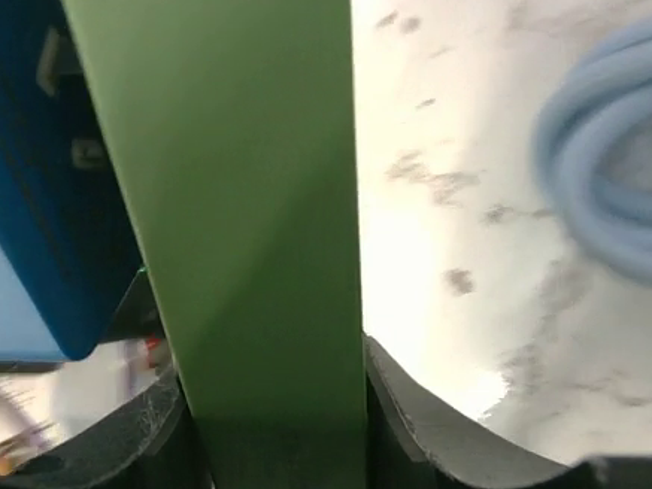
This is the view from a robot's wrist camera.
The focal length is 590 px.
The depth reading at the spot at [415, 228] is 195 millimetres.
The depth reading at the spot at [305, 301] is 82 millimetres.
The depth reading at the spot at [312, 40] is 62 millimetres.
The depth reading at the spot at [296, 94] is 65 millimetres.
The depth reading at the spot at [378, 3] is 199 millimetres.
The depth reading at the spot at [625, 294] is 145 millimetres.
